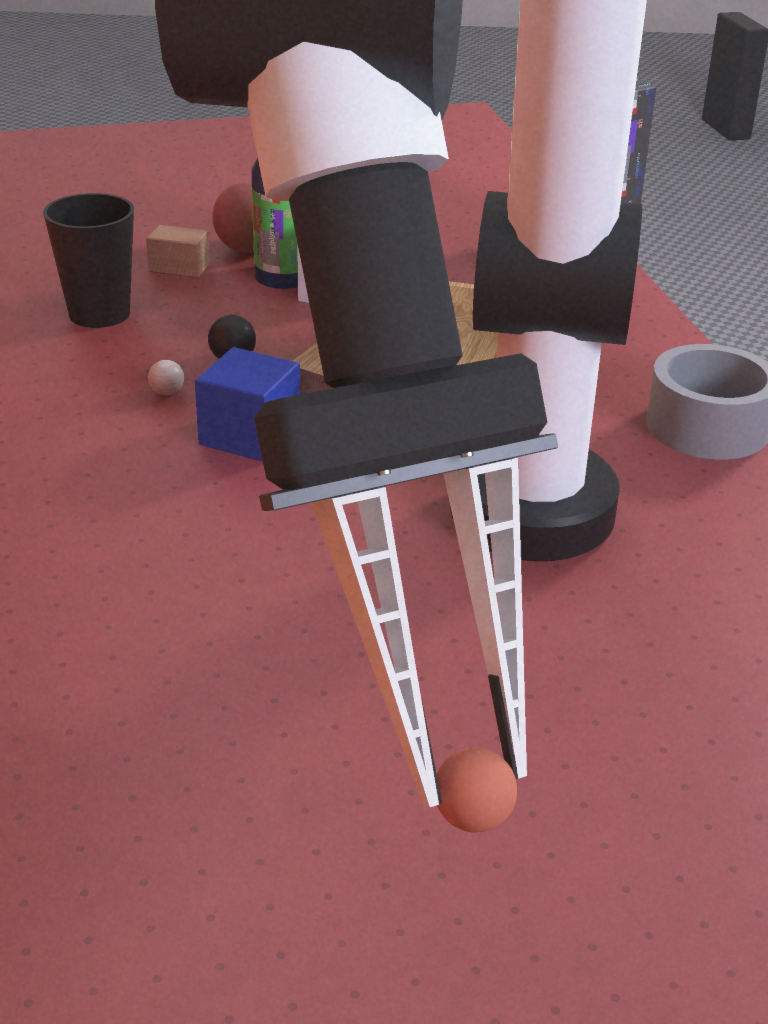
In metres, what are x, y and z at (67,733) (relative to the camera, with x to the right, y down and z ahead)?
(-0.181, 0.127, 0.797)

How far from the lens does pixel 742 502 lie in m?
1.01

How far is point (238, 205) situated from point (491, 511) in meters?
0.83

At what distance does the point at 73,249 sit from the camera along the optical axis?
1159 millimetres

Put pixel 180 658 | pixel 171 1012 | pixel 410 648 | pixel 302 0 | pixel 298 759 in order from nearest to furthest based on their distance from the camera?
1. pixel 302 0
2. pixel 410 648
3. pixel 171 1012
4. pixel 298 759
5. pixel 180 658

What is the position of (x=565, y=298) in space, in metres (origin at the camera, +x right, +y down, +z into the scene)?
(0.110, -0.129, 0.842)

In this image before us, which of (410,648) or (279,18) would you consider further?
(410,648)

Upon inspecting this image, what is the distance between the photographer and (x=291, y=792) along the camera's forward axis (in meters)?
0.76

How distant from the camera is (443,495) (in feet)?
3.30

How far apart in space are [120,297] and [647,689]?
60.5 cm

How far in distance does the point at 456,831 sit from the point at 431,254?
14.17 inches

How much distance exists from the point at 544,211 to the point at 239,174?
2.515 ft

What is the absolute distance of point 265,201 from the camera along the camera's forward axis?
1237mm

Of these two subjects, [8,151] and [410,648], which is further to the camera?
[8,151]

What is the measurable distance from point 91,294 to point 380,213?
748 millimetres

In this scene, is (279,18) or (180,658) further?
(180,658)

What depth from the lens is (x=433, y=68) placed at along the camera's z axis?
47.5 cm

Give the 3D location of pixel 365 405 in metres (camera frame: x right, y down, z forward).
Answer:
(-0.007, -0.038, 0.493)

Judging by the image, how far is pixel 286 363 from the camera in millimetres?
1045

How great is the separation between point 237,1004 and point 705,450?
57.8 cm

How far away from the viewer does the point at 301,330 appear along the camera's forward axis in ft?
3.98

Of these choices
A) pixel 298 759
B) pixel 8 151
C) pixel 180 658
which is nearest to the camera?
pixel 298 759

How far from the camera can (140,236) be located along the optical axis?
137.1 centimetres
